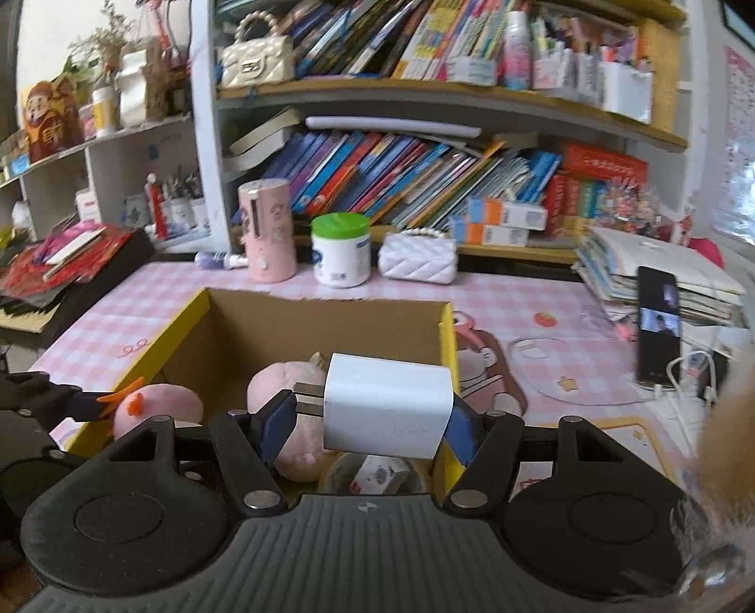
(1) Is the white charger's width under 8.5 cm? (yes/no)
Solution: Yes
